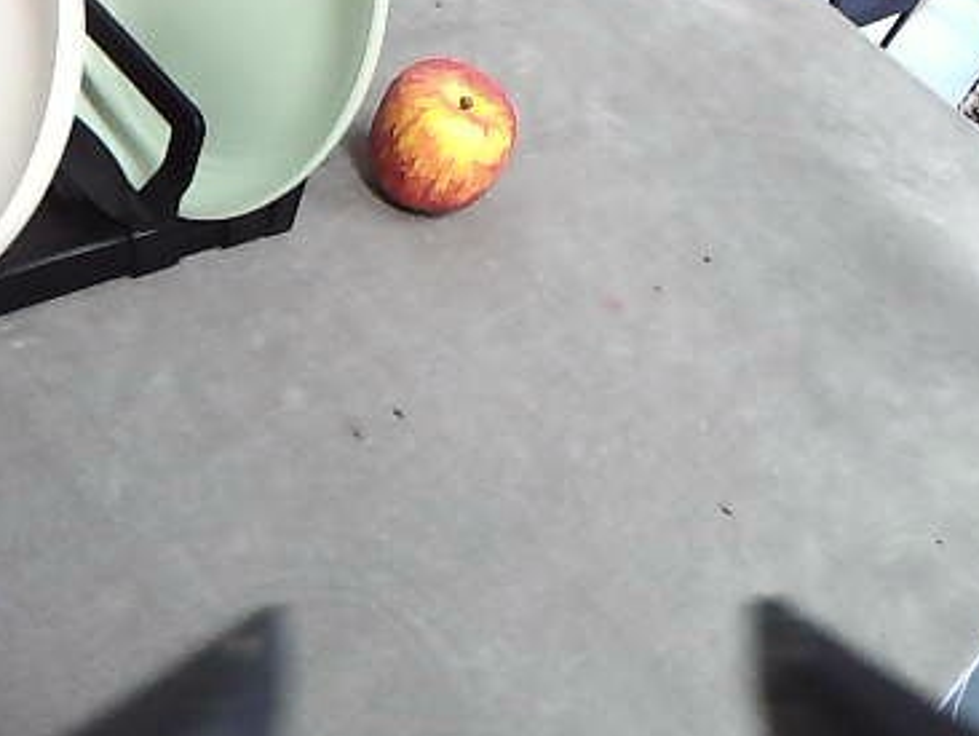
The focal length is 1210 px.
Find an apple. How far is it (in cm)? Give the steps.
Position in the image: (442, 127)
Opposite edges: (409, 210), (472, 68)
Size in the image = √((472 − 409)² + (210 − 68)²) = 155 px
Physical size ≈ 7.8 cm
Depth = focal length × physical size / size in the image = 1210 × 7.8 / 155 = 60.9 cm
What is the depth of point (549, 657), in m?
0.489
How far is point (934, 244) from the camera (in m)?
0.810
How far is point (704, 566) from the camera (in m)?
0.554
